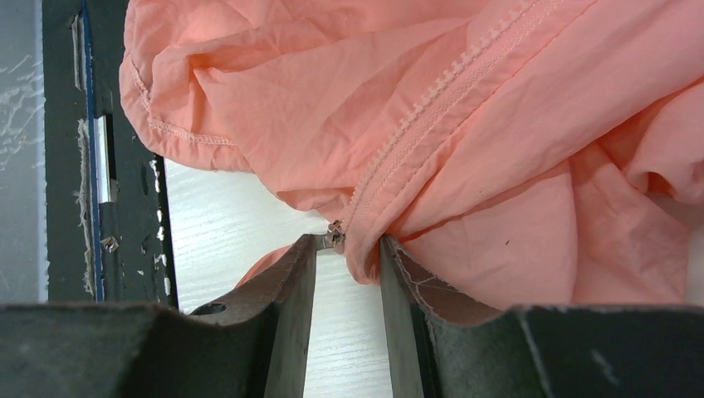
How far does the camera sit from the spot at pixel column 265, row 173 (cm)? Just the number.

18.2

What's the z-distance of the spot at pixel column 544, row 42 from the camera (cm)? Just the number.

10.3

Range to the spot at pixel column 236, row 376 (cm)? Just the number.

5.6

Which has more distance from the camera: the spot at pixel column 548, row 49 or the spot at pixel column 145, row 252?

spot at pixel column 145, row 252

